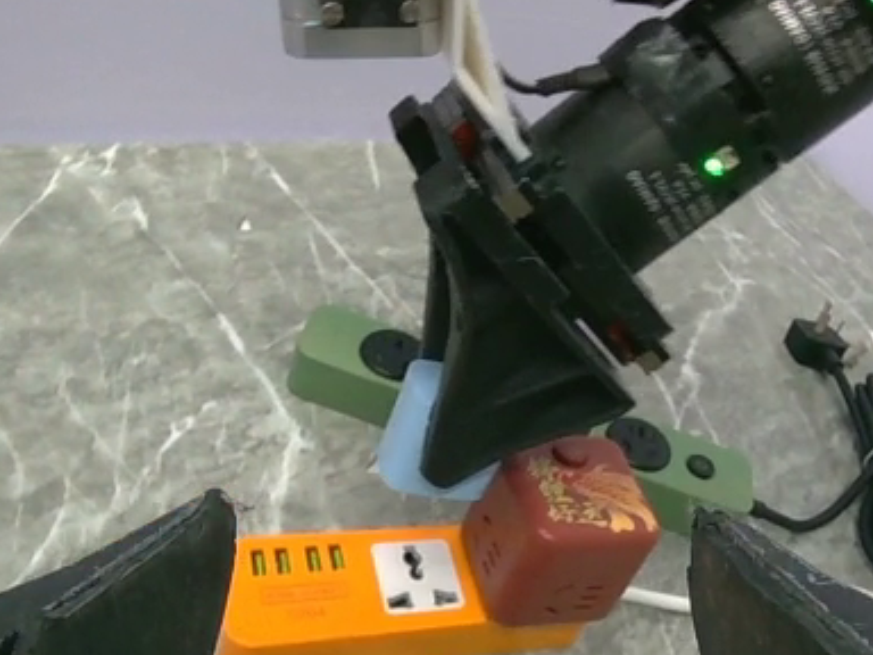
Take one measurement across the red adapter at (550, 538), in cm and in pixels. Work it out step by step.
Physical size ≈ 7.6 cm
Edges: (470, 567), (646, 505)
Size in pixels = √((646 - 470)² + (567 - 505)²) = 187 px
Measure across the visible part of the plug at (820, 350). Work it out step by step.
Physical size ≈ 4.2 cm
Edges: (805, 319), (831, 372)
Size in pixels = √((831 - 805)² + (372 - 319)²) = 59 px
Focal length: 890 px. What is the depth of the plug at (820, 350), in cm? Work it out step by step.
Distance from the camera = focal length · physical size / size in pixels = 890 · 4.2 / 59 = 63.4 cm
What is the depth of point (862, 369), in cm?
60.9
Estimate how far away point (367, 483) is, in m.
0.433
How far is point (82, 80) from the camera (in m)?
0.528
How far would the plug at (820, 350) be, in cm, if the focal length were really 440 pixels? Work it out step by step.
Distance from the camera = focal length · physical size / size in pixels = 440 · 4.2 / 59 = 31.3 cm
